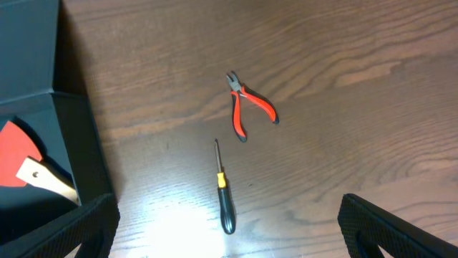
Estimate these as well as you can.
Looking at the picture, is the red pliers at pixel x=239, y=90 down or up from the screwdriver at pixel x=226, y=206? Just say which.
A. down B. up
B
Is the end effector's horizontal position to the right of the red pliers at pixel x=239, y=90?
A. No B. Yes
A
